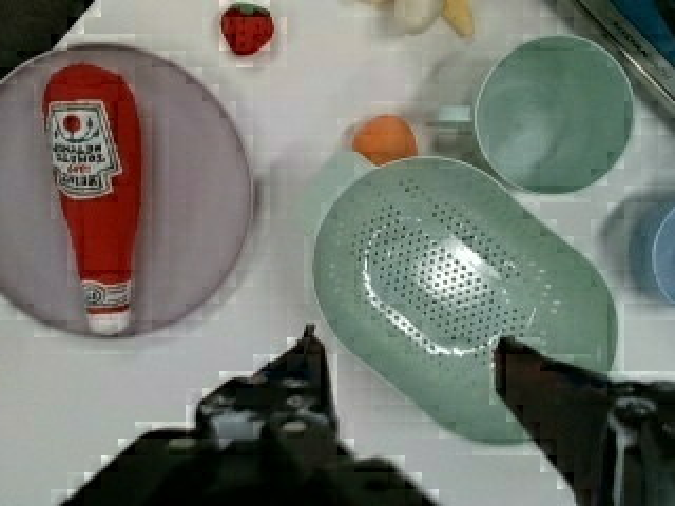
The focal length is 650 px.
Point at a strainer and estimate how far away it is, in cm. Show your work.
Pixel: (465, 285)
Endpoints: (391, 380), (532, 215)
Apparent size = √((532 - 391)² + (380 - 215)²) = 217 px
Physical size ≈ 17.5 cm
Distance = focal length × physical size / apparent size = 650 × 17.5 / 217 = 52.4 cm
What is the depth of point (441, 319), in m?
0.549
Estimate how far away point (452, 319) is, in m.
0.549
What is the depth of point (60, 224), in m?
0.569
